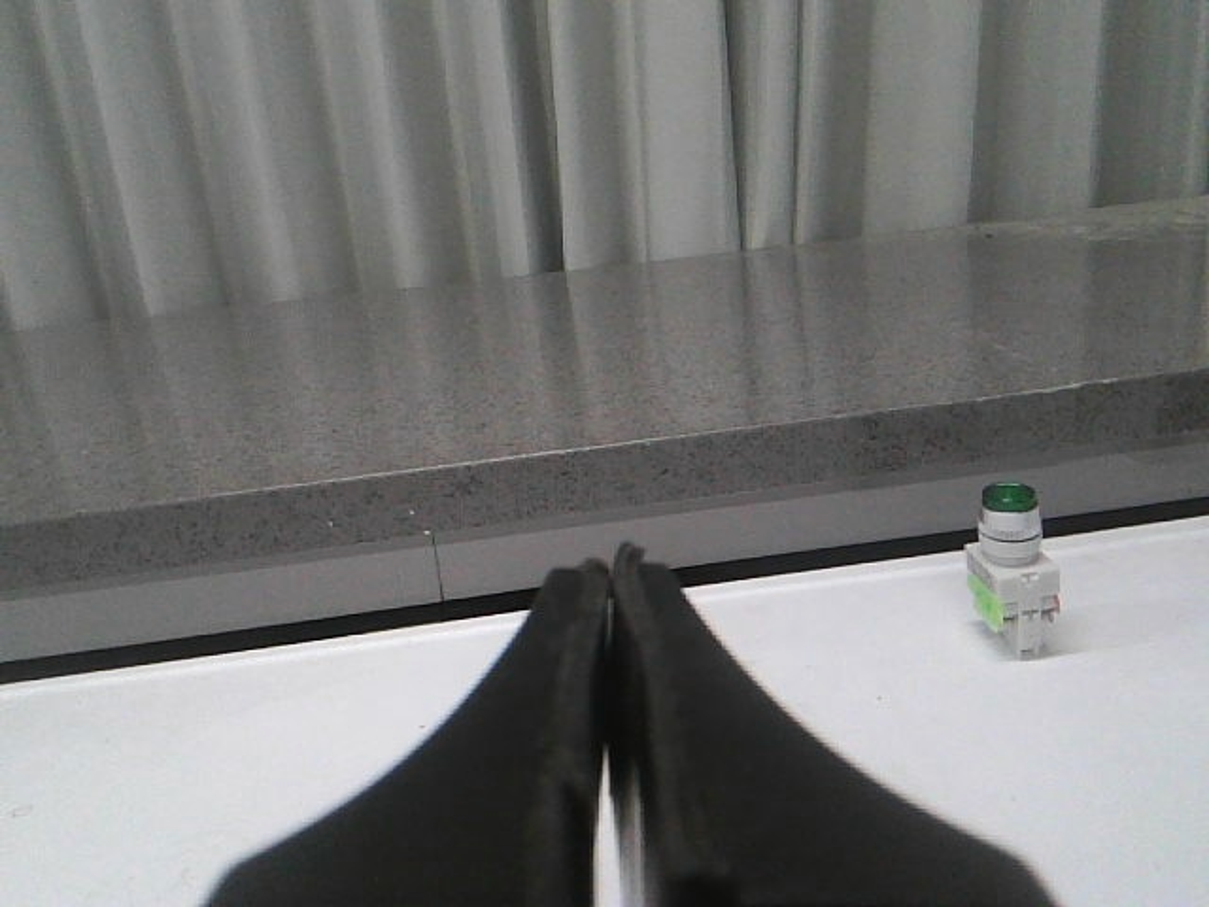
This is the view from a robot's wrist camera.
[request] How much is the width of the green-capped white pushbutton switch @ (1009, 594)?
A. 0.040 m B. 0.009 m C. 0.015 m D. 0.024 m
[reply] A. 0.040 m
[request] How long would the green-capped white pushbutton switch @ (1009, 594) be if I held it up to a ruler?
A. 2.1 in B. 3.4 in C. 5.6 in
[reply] B. 3.4 in
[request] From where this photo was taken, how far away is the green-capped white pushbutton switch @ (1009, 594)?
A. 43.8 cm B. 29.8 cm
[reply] A. 43.8 cm
